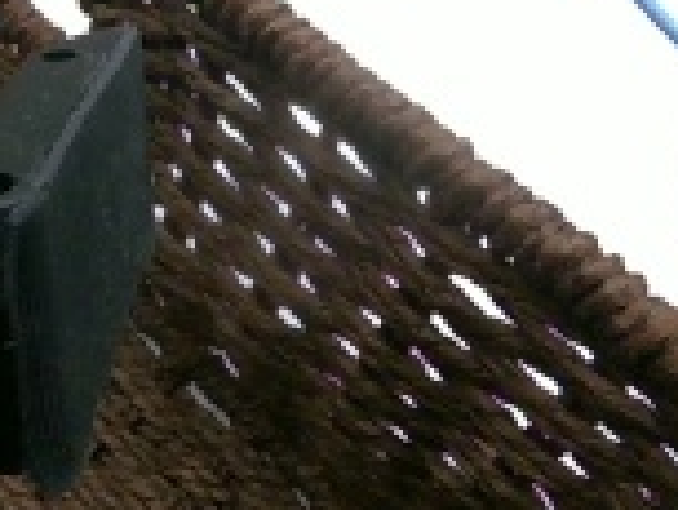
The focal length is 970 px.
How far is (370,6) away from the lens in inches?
12.98

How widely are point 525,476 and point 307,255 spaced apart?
53 millimetres

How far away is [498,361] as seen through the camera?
0.487 feet

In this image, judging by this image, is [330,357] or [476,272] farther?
[330,357]

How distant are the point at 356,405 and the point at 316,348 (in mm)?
13

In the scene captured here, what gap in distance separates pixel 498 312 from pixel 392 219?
0.022 metres

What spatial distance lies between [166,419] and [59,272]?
0.495ft

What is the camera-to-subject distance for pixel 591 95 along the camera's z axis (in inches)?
12.50

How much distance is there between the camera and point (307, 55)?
0.148m

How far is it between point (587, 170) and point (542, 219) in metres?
0.176

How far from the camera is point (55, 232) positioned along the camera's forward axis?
82 millimetres

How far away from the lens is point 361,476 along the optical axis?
202 millimetres

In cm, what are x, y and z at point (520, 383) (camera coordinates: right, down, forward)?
(2.8, 1.9, 14.7)

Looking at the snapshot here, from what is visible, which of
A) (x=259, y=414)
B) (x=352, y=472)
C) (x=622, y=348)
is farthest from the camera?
(x=259, y=414)

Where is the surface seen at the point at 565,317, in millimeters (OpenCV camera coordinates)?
(32, 9, 135)

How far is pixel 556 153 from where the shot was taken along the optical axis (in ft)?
0.986

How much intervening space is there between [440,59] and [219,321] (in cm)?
15.0

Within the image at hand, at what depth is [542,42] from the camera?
33.0 centimetres

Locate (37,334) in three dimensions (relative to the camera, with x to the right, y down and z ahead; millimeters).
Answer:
(-25, 7, 83)

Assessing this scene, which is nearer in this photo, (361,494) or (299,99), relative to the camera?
(299,99)

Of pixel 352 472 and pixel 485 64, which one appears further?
pixel 485 64

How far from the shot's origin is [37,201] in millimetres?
79

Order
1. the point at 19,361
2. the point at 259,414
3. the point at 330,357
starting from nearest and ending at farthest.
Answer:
the point at 19,361, the point at 330,357, the point at 259,414
